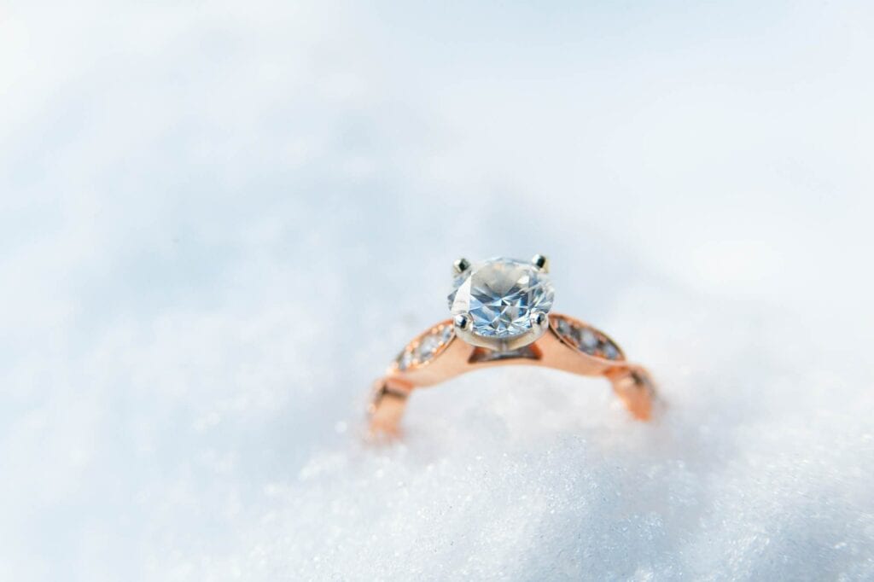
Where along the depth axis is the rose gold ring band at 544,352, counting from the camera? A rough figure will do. 112 mm.
